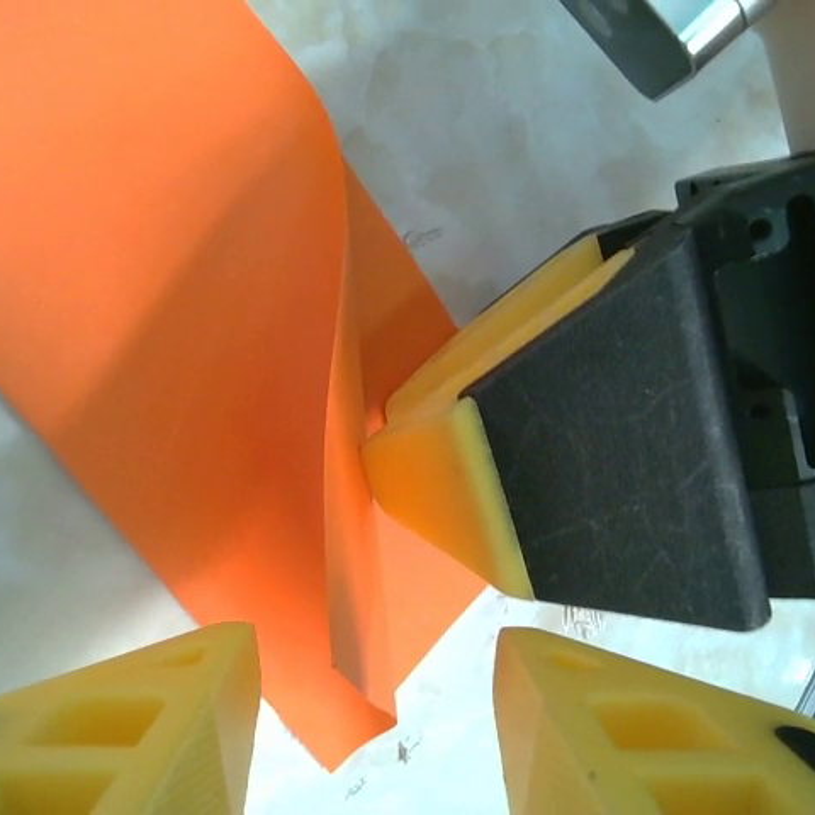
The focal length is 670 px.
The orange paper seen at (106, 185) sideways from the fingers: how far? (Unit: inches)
2.2 in left

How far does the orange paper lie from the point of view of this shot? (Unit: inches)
about 5.4 in

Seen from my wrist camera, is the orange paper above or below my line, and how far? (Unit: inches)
2.1 in up

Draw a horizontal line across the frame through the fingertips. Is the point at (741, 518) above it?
yes

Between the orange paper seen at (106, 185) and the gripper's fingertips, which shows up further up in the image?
the orange paper seen at (106, 185)

